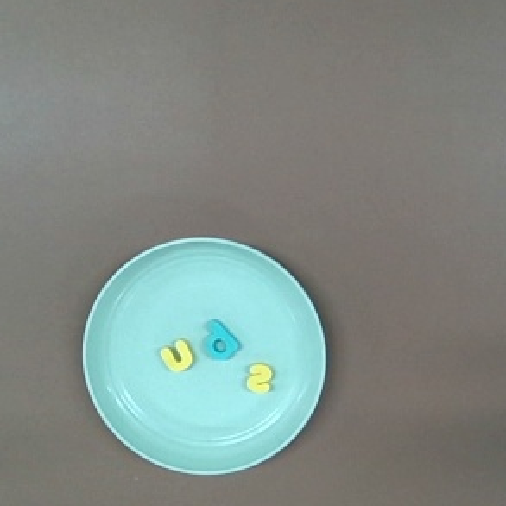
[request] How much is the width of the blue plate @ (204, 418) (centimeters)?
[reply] 19.9 cm.
